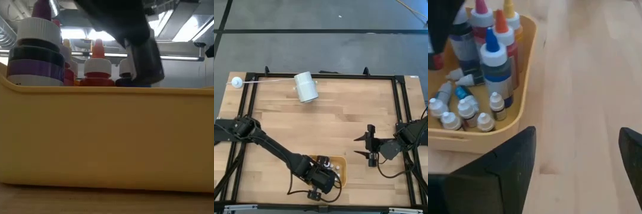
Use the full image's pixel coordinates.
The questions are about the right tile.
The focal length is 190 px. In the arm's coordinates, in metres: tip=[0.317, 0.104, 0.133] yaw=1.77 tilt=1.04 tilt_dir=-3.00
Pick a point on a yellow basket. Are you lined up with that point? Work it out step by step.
Yellow basket: at (458, 134)
Spot straight below the gripper: (555, 199)
Offset right in the picture ≈ -0.092 m
Offset up in the picture ≈ 0.031 m
Picture right, in the arm's axes = (cos(yaw), sin(yaw)) = (cos(1.77), sin(1.77)) = (-0.198, 0.980)
Picture up, in the arm's axes = (-sin(yaw), cos(yaw)) = (-0.980, -0.198)
Move = offset right * picture right + offset up * picture up = -0.092 * (-0.198, 0.980) + 0.031 * (-0.980, -0.198) = (-0.012, -0.096) m
Target = tip + move = (0.317, 0.104) + (-0.012, -0.096) = (0.305, 0.008) m
Length of the move = sqrt((-0.012)^2 + (-0.096)^2) = 0.097 m
Lined up (within 0.02 m)? 0.097 >= 0.02, so no
